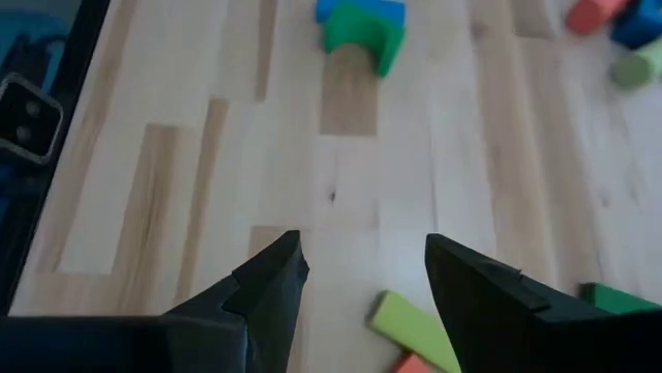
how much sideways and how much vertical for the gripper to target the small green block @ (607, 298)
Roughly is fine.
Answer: 0.17 metres right and 0.09 metres down
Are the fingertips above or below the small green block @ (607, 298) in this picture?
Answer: above
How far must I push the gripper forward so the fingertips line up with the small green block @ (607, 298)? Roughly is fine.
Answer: 0.09 metres
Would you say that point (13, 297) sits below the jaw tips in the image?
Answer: yes
